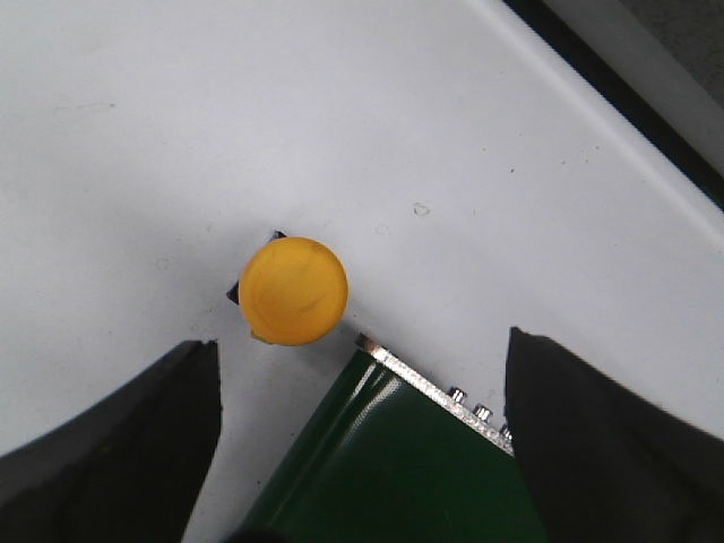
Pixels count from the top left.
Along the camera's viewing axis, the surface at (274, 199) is 0.27 meters out.
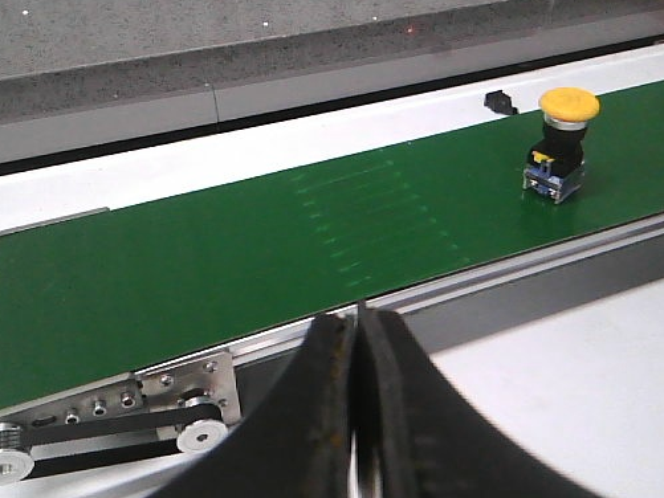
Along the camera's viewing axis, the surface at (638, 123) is 0.53 meters out.
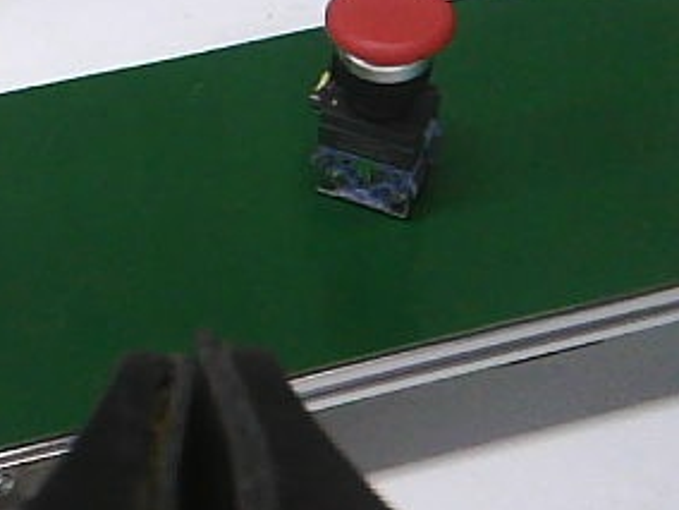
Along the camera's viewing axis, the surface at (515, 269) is 0.39 meters out.
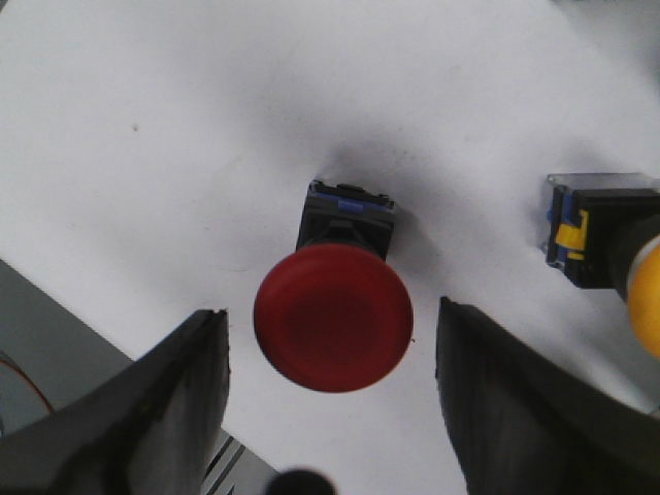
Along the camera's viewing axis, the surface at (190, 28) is 0.18 meters out.
